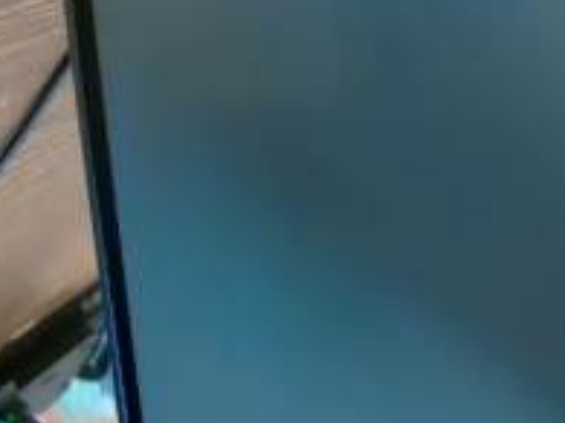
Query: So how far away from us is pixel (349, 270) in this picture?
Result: 0.084 metres
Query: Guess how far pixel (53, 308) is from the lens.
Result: 0.628 metres
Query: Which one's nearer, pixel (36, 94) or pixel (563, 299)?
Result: Pixel (563, 299)
